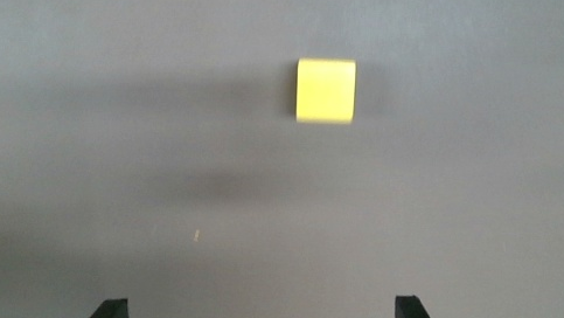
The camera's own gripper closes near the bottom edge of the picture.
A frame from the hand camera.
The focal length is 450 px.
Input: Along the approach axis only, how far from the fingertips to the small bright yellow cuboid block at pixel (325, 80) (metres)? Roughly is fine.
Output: 0.23
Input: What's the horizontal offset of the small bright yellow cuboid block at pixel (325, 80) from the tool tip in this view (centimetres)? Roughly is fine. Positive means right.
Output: 4
